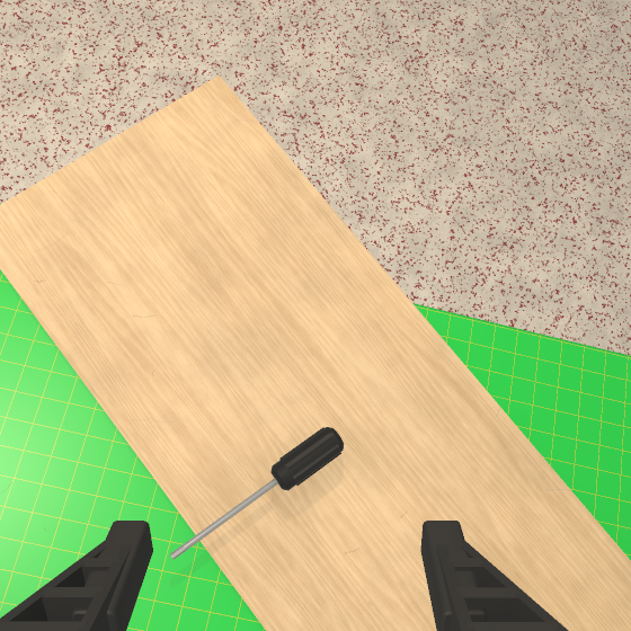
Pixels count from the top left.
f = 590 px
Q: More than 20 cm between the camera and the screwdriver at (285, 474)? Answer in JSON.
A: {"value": true}
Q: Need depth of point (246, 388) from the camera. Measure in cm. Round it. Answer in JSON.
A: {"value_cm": 43}
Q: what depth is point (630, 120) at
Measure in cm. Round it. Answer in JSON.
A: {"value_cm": 146}
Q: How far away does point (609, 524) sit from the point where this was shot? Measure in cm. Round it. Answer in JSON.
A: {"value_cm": 44}
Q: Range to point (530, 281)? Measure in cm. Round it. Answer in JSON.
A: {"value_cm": 131}
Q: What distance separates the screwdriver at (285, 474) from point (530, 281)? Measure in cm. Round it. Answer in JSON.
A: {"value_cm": 105}
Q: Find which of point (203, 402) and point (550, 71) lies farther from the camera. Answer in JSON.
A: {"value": "point (550, 71)"}
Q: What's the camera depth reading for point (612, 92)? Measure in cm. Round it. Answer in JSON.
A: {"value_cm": 147}
